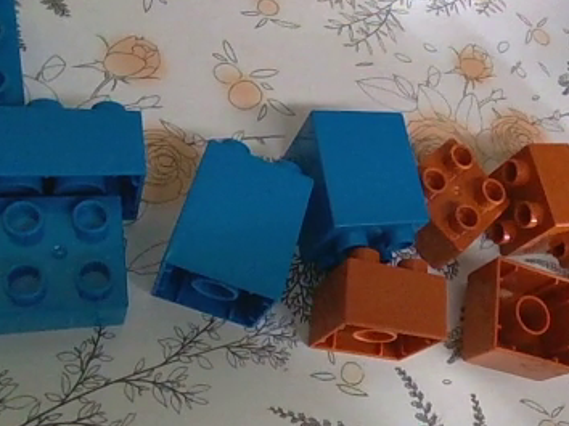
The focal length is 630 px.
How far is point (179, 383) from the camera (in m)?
0.18
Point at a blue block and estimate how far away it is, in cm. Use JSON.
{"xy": [229, 258], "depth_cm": 16.2}
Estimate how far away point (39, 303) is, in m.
0.15
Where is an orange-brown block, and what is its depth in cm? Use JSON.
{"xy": [381, 311], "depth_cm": 17.2}
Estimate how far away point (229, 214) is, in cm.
16.6
